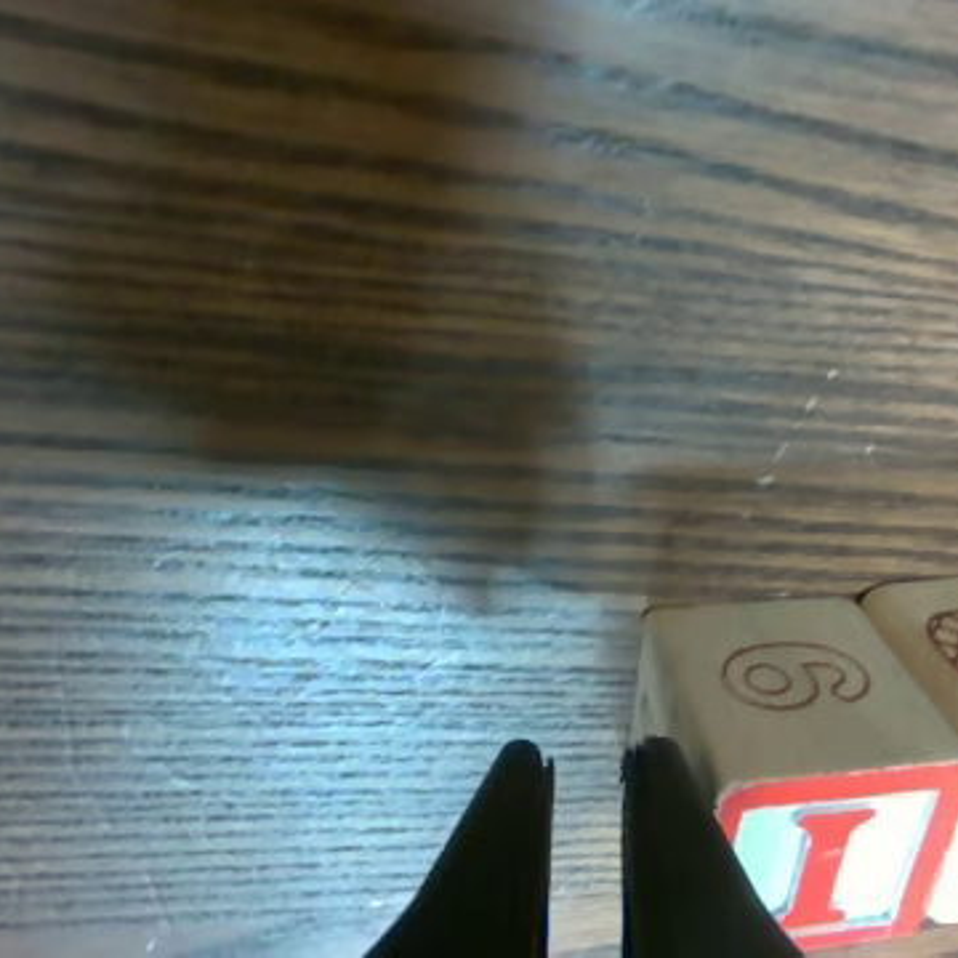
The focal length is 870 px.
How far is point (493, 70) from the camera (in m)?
0.080
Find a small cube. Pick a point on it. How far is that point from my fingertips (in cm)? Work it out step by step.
Where the fingertips would meet: pixel (566, 787), depth ≈ 9.5 cm
Small cube: pixel (828, 757), depth ≈ 9.1 cm
Ahead = object depth − fingertip depth = 9.1 − 9.5 = -0.4 cm
Right of the fingertips ≈ 2.8 cm
Down from the fingertips ≈ -0.4 cm
Straight-line distance = √(ahead² + right² + down²) = √((-0.4)² + 2.8² + (-0.4)²) = 2.9 cm
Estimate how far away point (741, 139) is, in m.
0.087
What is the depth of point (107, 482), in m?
0.092
